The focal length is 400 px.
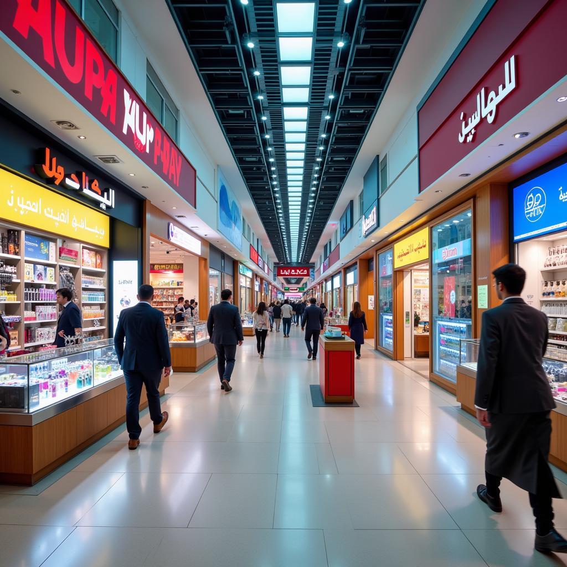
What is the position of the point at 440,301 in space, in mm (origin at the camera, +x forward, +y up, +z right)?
(7652, -347, 3024)

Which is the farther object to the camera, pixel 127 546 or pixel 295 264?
pixel 295 264

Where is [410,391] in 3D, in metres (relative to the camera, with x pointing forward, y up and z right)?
(6.91, -1.87, 2.21)

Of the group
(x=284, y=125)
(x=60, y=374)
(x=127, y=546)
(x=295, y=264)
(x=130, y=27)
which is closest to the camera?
(x=127, y=546)

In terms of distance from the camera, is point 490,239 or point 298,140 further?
point 298,140

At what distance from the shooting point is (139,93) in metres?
5.74

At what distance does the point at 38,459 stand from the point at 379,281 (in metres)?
11.4

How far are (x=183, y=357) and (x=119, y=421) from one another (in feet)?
12.1

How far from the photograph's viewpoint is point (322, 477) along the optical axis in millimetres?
3395

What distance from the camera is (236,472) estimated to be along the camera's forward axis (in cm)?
352

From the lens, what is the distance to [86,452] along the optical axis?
3.98 meters

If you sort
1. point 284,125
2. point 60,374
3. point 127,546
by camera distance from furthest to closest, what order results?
point 284,125 → point 60,374 → point 127,546

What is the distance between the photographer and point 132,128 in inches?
199

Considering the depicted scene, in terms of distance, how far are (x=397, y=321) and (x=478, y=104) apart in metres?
7.00

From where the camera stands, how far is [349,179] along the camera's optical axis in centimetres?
1292

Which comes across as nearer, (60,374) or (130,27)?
(60,374)

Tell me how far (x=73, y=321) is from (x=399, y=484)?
167 inches

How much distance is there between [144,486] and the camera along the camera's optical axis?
3.22 metres

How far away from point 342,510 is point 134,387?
8.10 ft

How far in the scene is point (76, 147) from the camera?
16.0ft

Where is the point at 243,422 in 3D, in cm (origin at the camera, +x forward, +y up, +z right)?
(501, -175, -51)

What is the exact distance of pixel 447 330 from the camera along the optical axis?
7.32 meters

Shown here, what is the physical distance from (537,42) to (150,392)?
5.00 metres
